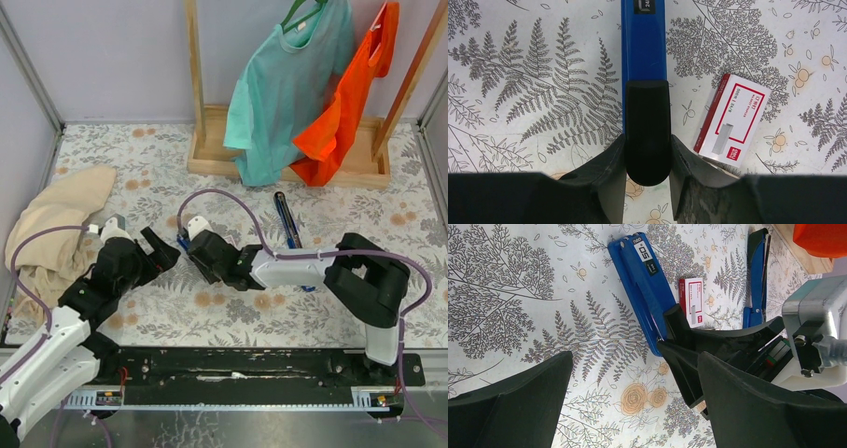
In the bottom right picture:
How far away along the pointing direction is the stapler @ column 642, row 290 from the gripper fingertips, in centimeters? 9.8 cm forward.
